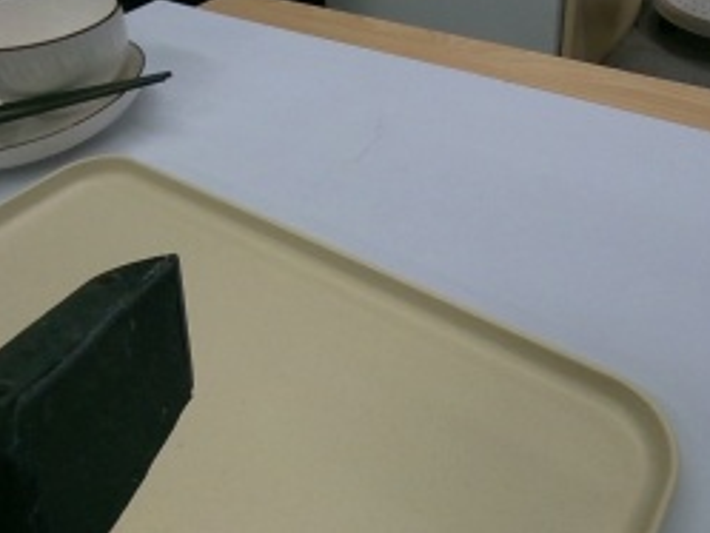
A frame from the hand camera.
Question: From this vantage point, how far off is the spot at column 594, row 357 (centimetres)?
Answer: about 25.5 cm

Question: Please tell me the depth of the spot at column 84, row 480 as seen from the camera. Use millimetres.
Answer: about 72 mm

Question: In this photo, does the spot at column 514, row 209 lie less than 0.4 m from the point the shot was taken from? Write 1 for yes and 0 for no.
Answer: 1

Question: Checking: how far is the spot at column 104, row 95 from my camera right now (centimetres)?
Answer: about 42.5 cm

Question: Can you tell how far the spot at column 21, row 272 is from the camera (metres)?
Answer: about 0.342 m

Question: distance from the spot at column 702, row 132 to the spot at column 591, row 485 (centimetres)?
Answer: about 25.6 cm

